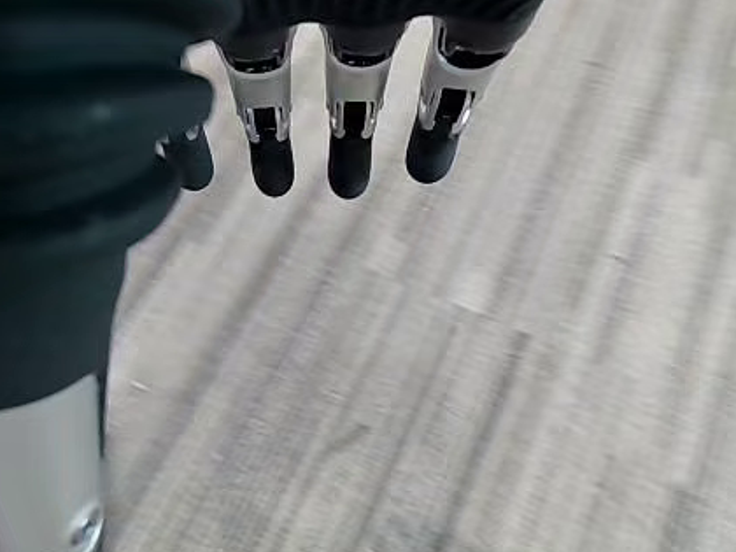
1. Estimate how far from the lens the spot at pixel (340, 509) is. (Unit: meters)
Maybe 0.491 meters.
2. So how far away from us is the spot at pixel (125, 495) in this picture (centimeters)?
Estimated at 47.7 centimeters.
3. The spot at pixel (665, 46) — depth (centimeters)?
73.1 centimeters from the camera.
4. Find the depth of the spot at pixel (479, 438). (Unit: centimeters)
It's 53.4 centimeters away.
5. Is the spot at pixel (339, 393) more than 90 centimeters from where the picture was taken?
No.
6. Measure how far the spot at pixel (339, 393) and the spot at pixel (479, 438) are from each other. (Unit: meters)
Around 0.140 meters.
